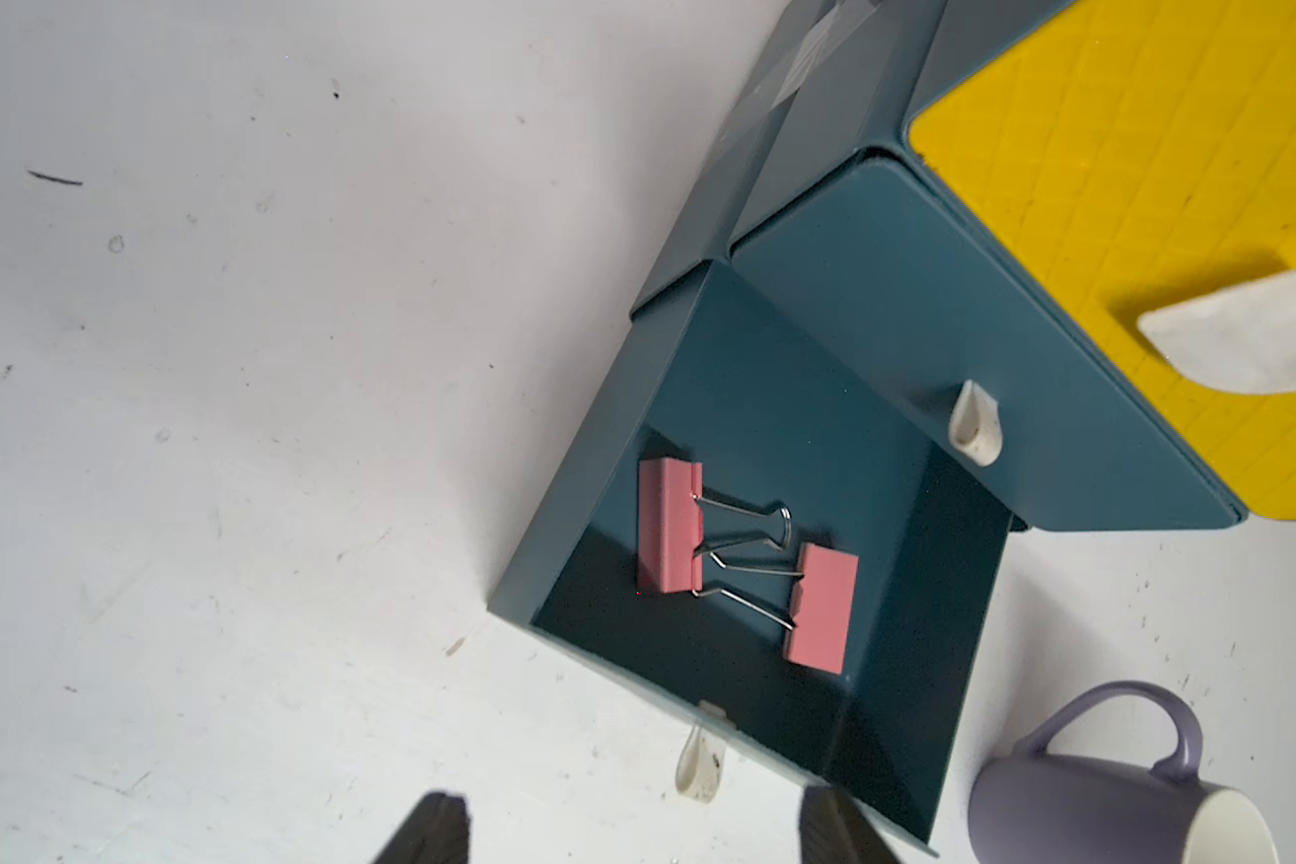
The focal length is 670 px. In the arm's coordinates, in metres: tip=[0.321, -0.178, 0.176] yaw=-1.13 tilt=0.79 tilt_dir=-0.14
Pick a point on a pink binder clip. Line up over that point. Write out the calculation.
Pink binder clip: at (672, 497)
Going straight down, the gripper lands at: (414, 659)
Gap right in the image: about 0.098 m
Gap up in the image: about 0.057 m
Image right, in the arm's axes = (cos(yaw), sin(yaw)) = (cos(-1.13), sin(-1.13)) = (0.427, -0.904)
Image up, in the arm's axes = (-sin(yaw), cos(yaw)) = (0.904, 0.427)
Move = gap right * image right + gap up * image up = 0.098 * (0.427, -0.904) + 0.057 * (0.904, 0.427) = (0.093, -0.064) m
Target = tip + move = (0.321, -0.178) + (0.093, -0.064) = (0.414, -0.242) m
Distance to move = sqrt(0.093^2 + (-0.064)^2) = 0.113 m
Lined up already (within 0.02 m)? 0.113 >= 0.02, so no
